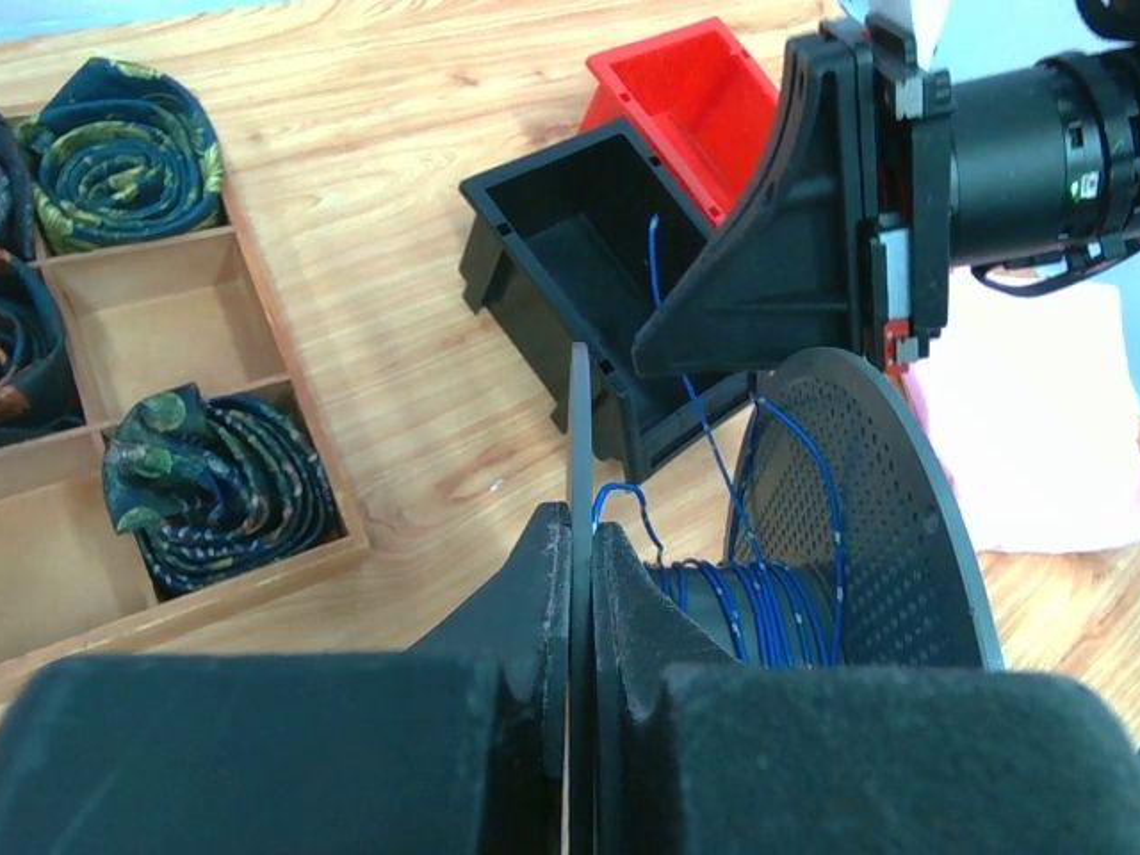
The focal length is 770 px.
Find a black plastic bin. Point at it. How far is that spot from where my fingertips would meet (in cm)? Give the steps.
Where the fingertips would meet: at (583, 531), depth ~ 14.9 cm
Black plastic bin: at (565, 203), depth ~ 48.2 cm
Ahead = object depth - fingertip depth = 48.2 - 14.9 = 33.3 cm
Right of the fingertips ~ -1.3 cm
Down from the fingertips ~ -16.3 cm
Straight-line distance = sqrt(ahead**2 + right**2 + down**2) = sqrt(33.3**2 + (-1.3)**2 + (-16.3)**2) = 37.1 cm
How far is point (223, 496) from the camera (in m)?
0.319
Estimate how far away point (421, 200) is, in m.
0.479
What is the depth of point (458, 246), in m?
0.475
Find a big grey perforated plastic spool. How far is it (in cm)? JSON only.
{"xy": [916, 595], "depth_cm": 13.7}
